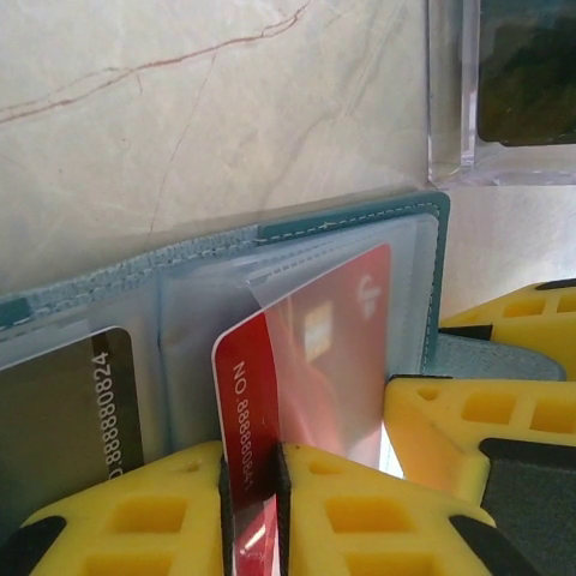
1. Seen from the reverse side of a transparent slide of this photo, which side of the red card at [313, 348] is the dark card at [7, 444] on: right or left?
Right.
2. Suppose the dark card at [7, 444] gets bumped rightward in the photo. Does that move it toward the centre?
Yes.
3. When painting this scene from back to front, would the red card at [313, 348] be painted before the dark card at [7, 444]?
Yes.
